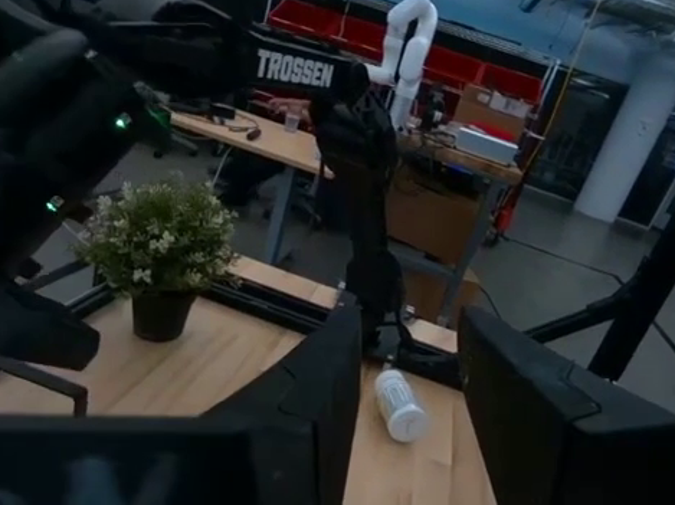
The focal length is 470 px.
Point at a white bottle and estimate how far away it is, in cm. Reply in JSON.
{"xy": [405, 416], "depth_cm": 58.4}
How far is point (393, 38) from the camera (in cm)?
231.4
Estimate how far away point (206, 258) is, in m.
0.58
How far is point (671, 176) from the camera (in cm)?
570.6
